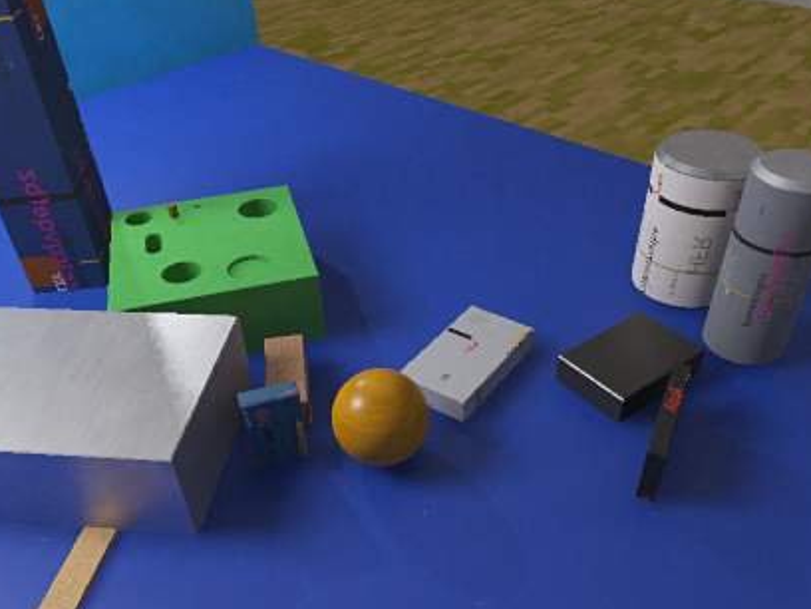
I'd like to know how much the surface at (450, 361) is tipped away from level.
roughly 0°
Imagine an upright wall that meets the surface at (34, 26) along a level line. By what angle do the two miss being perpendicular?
roughly 90°
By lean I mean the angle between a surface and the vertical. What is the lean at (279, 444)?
roughly 0°
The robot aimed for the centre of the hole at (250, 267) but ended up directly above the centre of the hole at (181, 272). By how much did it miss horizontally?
roughly 4.7 cm
